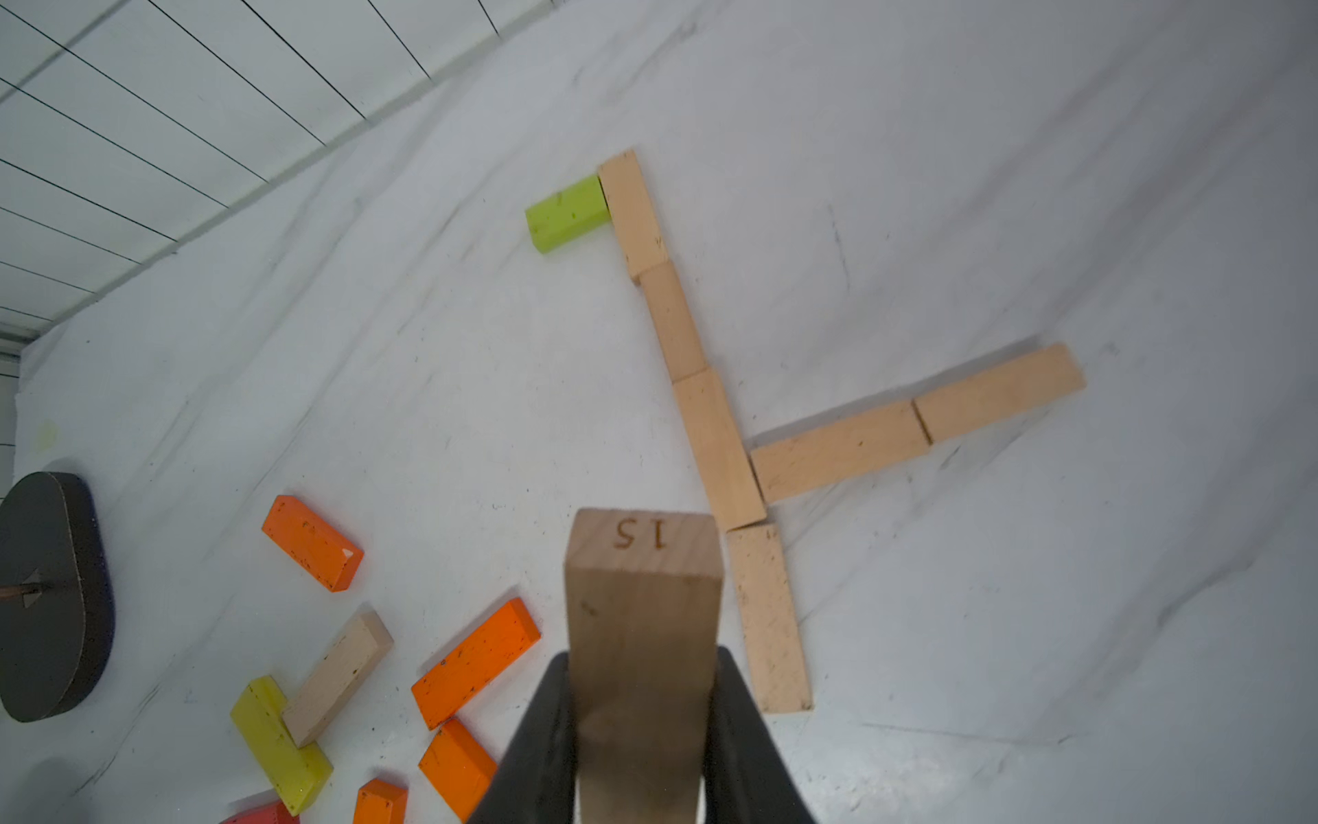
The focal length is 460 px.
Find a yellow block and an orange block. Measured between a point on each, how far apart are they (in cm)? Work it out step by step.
Yellow block: pixel (295, 768), depth ≈ 31.4 cm
Orange block: pixel (505, 636), depth ≈ 28.9 cm
Gap across the image ≈ 17.8 cm
Depth gap = 31.4 − 28.9 = 2.5 cm
Distance = √(gap across the image² + depth gap²) = √(17.8² + 2.5²) = 18.0 cm
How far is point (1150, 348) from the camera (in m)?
0.23
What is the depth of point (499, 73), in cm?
39.4
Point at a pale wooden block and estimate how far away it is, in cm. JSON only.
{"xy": [1023, 384], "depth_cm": 23.6}
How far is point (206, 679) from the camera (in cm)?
36.5
